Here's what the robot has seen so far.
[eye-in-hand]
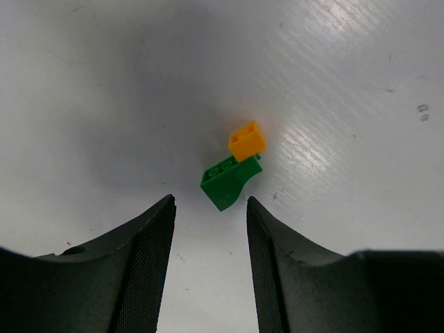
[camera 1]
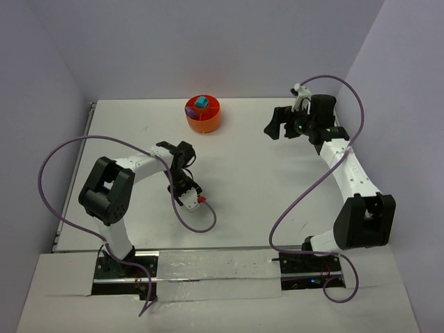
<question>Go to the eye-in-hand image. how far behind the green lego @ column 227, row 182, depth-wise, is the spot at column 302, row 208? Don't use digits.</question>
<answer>Two centimetres</answer>
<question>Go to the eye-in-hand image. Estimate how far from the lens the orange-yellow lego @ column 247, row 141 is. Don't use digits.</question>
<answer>Thirteen centimetres</answer>
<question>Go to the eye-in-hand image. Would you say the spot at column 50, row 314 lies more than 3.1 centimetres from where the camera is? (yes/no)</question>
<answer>Yes</answer>
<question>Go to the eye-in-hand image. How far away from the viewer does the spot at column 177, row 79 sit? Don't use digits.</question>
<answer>Thirteen centimetres</answer>
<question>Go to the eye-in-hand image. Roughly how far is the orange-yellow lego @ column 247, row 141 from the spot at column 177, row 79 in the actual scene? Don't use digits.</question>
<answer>Four centimetres</answer>
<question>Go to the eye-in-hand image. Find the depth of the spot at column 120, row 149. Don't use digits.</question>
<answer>Fifteen centimetres</answer>
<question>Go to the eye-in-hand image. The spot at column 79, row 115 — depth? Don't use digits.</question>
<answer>Fourteen centimetres</answer>
